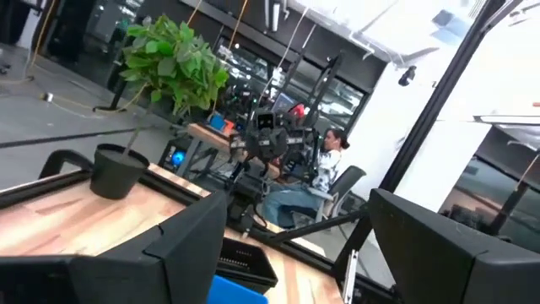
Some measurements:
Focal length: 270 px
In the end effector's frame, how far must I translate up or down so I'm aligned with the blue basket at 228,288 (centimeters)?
down by 30.0 centimeters
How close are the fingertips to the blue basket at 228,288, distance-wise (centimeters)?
about 39.6 centimeters
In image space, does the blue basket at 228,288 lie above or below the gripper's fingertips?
below
